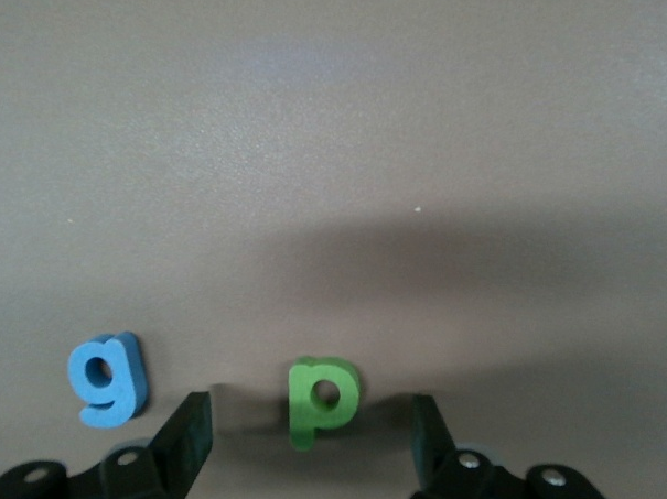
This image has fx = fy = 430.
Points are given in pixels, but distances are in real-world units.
The estimated distance from the spot at pixel (44, 143) to the spot at pixel (296, 383) is 12 centimeters.
The spot at pixel (378, 64) is at a depth of 14 centimeters.
The 3D distance between the spot at pixel (378, 64) and the spot at pixel (455, 347) comes to 10 centimeters.
The camera sees the spot at pixel (398, 343) at a depth of 15 centimeters.
